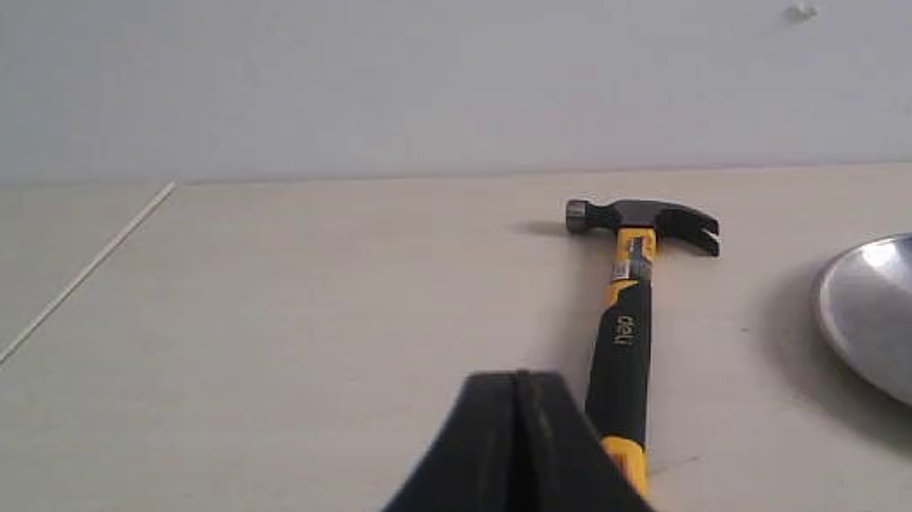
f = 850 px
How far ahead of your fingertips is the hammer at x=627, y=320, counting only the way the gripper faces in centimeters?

30.4 cm

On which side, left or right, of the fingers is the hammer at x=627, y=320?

right

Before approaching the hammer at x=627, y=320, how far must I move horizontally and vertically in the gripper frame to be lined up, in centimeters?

6.0 cm right, 14.5 cm down

